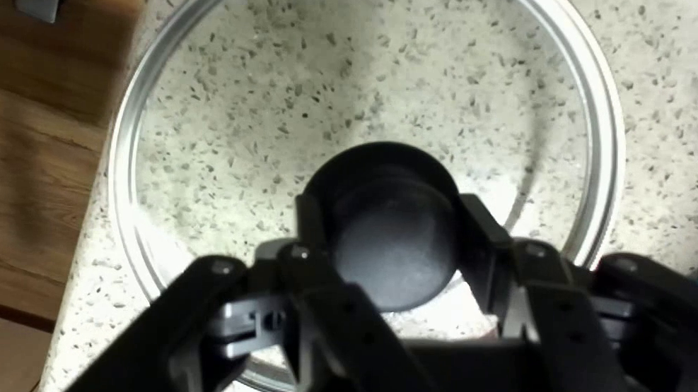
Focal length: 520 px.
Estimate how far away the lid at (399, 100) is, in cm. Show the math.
Real size ≈ 20.7 cm
Edges: (117, 121), (613, 85)
Apparent size = √((613 − 117)² + (121 − 85)²) = 497 px
Depth = focal length × real size ÷ apparent size = 520 × 20.7 ÷ 497 = 21.7 cm
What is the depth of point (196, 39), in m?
0.223
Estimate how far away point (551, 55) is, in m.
0.223
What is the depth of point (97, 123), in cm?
109.0
